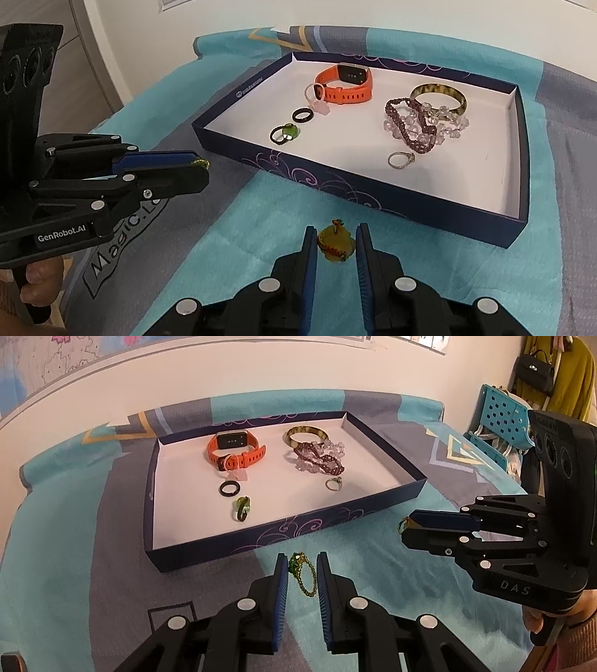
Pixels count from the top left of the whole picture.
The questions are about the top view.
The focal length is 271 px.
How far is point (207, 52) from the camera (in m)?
0.53
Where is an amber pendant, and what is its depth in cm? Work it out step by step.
Position in the image: (334, 242)
Endpoints: (326, 227), (347, 259)
Span in the image = √((347 − 326)² + (259 − 227)²) = 38 px
Physical span ≈ 1.8 cm
Distance = focal length × physical span / span in the image = 271 × 1.8 / 38 = 12.8 cm
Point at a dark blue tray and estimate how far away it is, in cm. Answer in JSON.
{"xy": [376, 195], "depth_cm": 17.4}
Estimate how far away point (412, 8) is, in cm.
31.8
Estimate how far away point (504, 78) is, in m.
0.29
